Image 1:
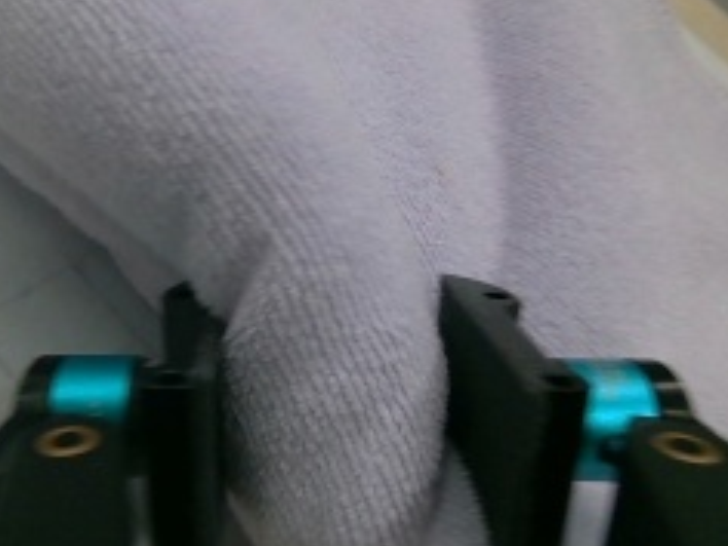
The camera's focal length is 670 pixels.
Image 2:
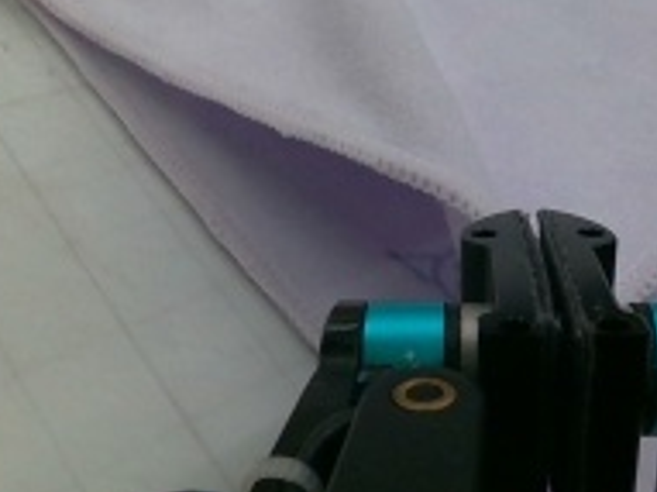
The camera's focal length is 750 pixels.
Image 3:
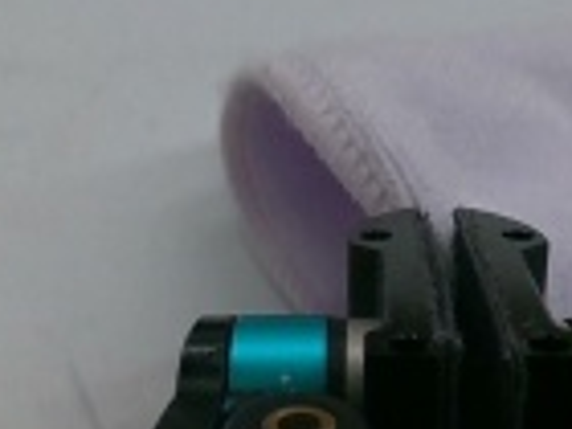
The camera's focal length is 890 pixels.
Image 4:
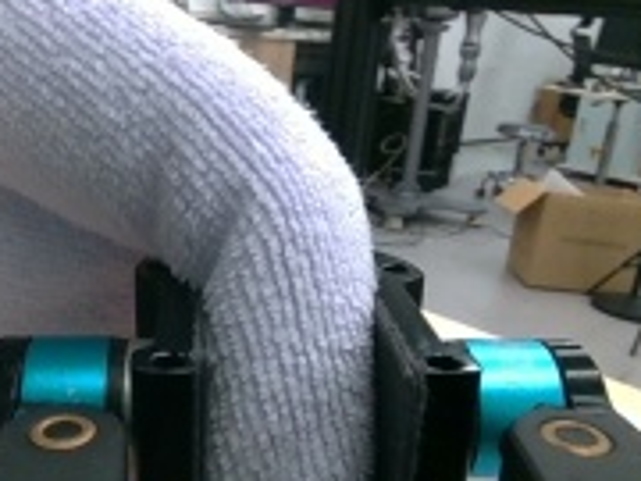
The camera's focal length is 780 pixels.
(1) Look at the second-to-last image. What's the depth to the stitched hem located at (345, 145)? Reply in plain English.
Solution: Roughly 4.6 inches.
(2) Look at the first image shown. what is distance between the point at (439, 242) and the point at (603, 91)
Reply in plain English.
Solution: My estimate is 2.8 inches.
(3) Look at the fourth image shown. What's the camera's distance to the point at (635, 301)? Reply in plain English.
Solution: About 115.6 inches.
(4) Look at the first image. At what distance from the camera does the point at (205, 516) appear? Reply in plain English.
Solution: 2.7 inches from the camera.
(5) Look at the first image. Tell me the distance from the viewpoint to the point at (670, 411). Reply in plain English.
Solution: It's roughly 3.2 inches from the lens.
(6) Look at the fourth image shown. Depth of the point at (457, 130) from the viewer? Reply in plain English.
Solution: 175.6 inches, roughly.
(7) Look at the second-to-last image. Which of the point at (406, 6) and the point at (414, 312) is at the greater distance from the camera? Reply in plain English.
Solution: It would be the point at (406, 6).
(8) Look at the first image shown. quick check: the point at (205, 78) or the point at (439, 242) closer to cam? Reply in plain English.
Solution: That's the point at (205, 78).
